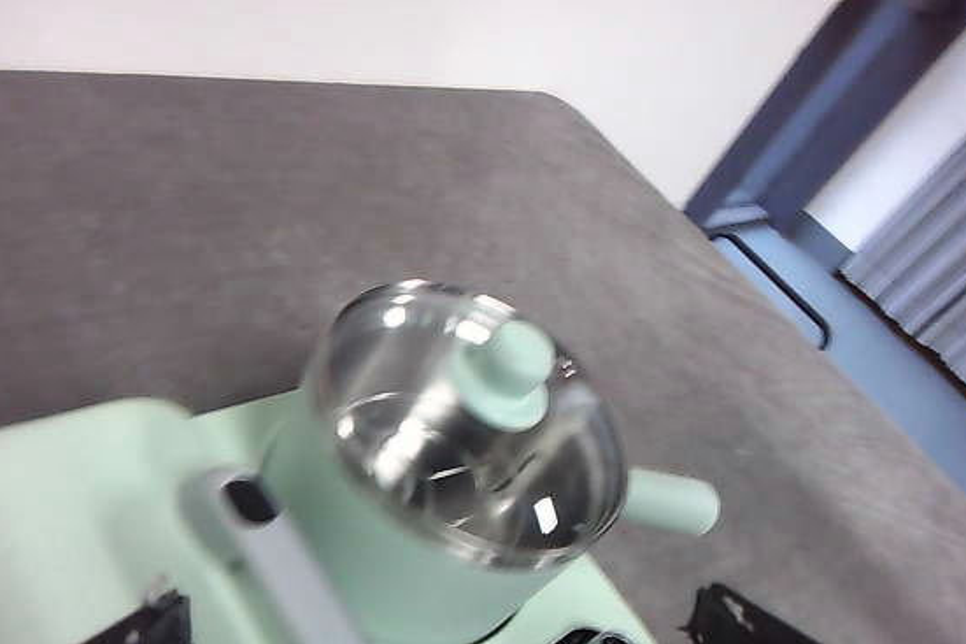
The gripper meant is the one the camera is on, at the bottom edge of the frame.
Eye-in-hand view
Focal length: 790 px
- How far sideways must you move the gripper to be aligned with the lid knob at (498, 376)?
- Right: 0.9 inches
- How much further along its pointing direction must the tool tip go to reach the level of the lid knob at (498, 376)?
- 8.4 inches
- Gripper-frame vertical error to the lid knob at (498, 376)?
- Down: 1.1 inches
